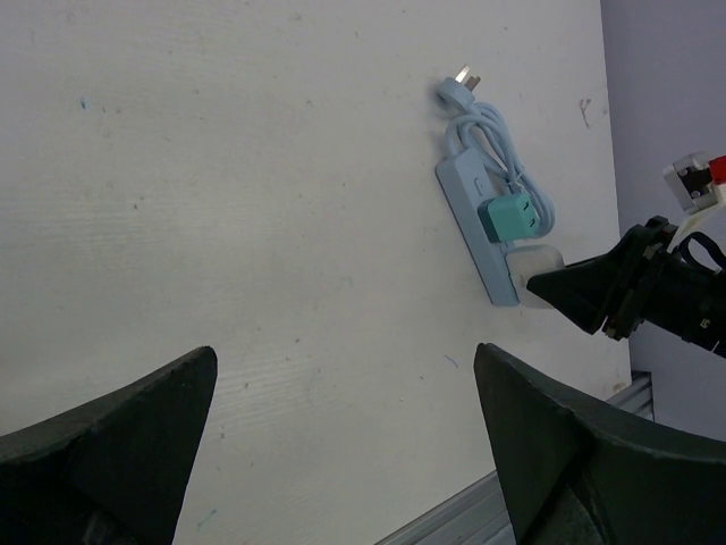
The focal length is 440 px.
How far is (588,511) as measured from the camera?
77 millimetres

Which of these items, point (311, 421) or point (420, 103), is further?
point (420, 103)

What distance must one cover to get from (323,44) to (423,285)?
0.23 meters

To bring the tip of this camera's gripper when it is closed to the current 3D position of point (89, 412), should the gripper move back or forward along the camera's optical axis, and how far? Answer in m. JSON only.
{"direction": "back", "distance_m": 0.060}

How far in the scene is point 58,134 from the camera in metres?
0.24

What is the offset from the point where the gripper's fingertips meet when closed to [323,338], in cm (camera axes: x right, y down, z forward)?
(-2.9, 2.5, 20.3)

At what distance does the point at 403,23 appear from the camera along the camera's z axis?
1.380ft

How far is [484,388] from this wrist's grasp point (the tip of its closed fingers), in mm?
46

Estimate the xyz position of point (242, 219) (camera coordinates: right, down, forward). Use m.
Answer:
(-0.091, -0.040, 0.312)

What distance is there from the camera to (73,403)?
0.804 ft

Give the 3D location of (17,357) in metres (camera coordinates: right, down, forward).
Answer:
(-0.186, 0.043, 0.230)

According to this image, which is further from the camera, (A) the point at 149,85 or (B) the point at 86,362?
(A) the point at 149,85

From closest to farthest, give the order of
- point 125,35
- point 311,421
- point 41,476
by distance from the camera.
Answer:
point 41,476
point 125,35
point 311,421

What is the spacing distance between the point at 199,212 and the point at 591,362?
58.7cm

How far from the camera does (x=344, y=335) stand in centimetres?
36.3

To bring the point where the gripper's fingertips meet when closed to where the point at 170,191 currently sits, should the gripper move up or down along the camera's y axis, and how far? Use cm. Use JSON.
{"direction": "up", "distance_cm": 7.9}

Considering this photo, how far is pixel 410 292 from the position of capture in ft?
1.35

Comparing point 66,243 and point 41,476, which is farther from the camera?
point 66,243

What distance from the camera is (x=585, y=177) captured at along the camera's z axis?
2.140 feet

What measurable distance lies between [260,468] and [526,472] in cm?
25.5

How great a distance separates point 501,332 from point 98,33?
1.464 ft

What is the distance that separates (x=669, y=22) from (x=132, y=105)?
81.0 cm

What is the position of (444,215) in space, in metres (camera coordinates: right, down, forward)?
(0.074, -0.062, 0.447)

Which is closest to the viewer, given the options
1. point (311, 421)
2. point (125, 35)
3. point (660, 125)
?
point (125, 35)

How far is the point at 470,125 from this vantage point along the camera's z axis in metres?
0.45

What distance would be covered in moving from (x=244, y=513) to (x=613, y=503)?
294 millimetres

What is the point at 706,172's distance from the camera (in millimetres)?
313
